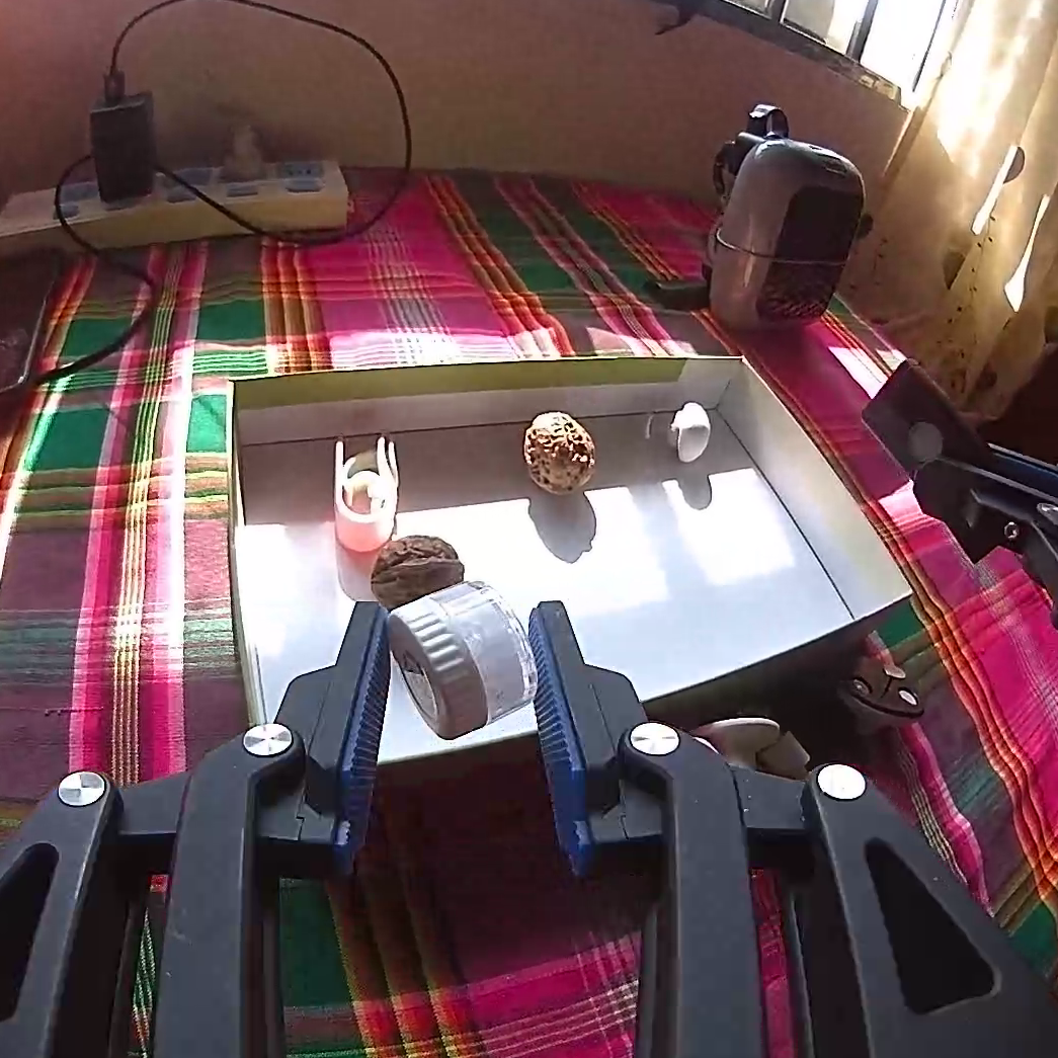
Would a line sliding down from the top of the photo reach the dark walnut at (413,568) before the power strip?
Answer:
no
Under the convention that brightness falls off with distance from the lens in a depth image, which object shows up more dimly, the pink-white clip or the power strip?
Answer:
the power strip
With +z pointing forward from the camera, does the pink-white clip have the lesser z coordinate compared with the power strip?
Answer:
yes
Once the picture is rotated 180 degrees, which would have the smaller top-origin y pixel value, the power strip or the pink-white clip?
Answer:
the pink-white clip
